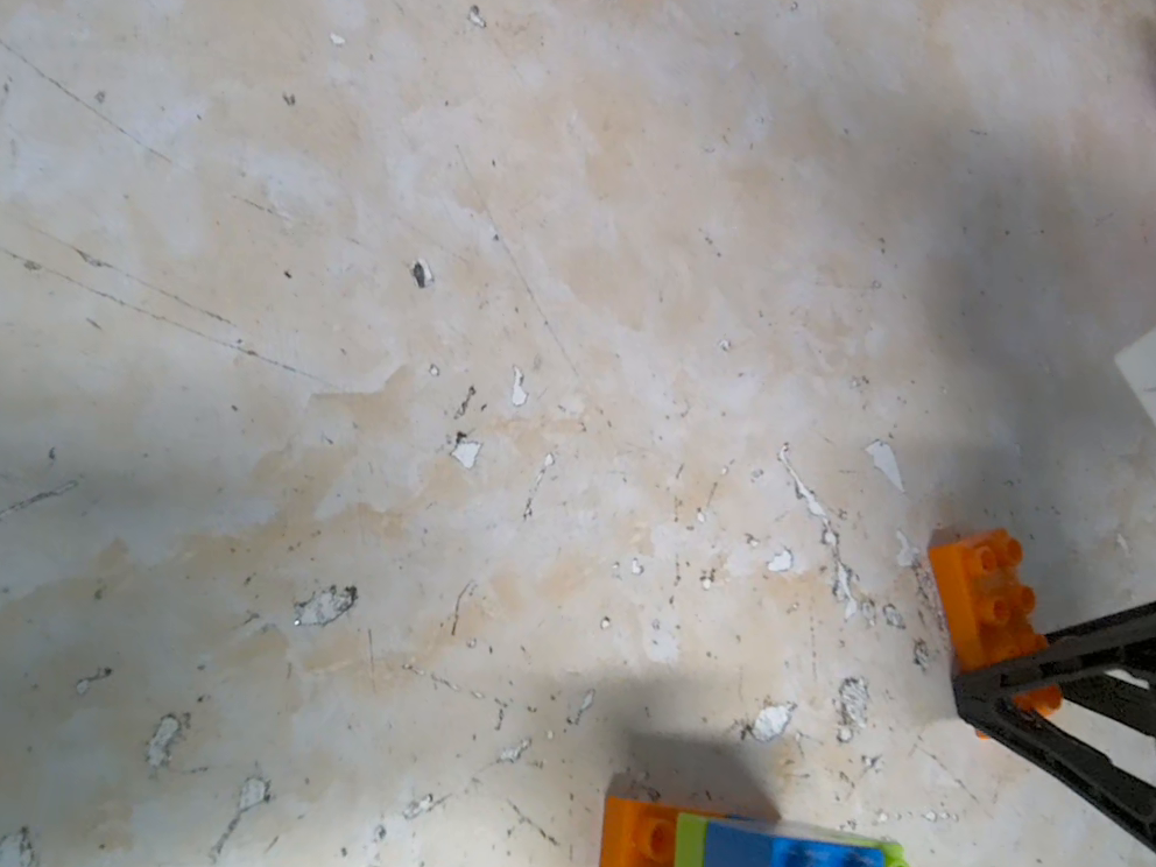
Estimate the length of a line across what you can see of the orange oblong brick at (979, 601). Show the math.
Actual span ≈ 2.9 cm
Opposite edges: (943, 611), (1028, 588)
Span in pixels = sqrt((1028 - 943)^2 + (611 - 588)^2) = 88 px
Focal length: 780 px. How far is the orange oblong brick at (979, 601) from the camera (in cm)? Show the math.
Depth = focal length * actual span / span in pixels = 780 * 2.9 / 88 = 25.7 cm
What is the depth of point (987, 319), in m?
0.312
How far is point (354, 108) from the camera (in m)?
0.207
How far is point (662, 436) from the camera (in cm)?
23.3
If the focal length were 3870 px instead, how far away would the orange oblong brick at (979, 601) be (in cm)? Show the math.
Depth = focal length * actual span / span in pixels = 3870 * 2.9 / 88 = 127.5 cm
